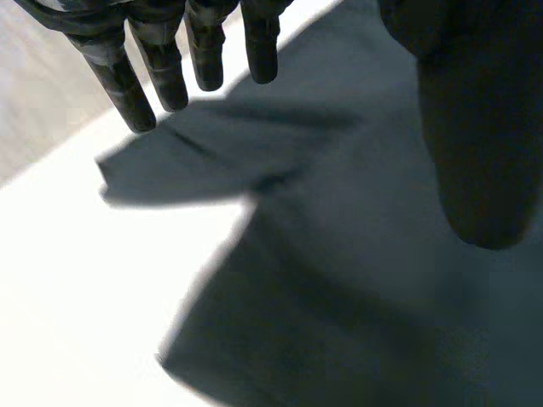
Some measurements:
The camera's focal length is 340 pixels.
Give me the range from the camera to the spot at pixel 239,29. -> 74.7 cm.
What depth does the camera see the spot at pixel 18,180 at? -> 61.9 cm.
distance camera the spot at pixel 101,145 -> 58.5 cm.
